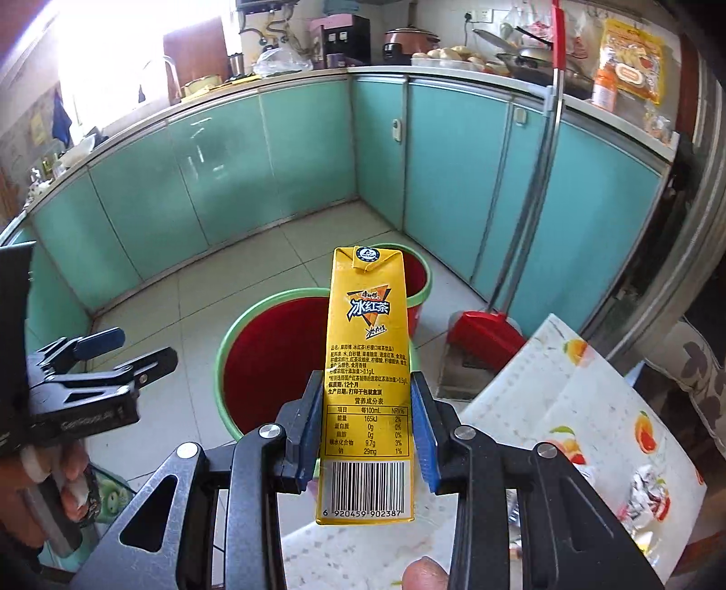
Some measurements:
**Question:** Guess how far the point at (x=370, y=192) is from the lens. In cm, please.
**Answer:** 133.4 centimeters

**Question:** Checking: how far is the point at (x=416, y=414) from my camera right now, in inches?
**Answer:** 3.8 inches

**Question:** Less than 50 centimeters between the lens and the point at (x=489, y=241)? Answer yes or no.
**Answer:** No

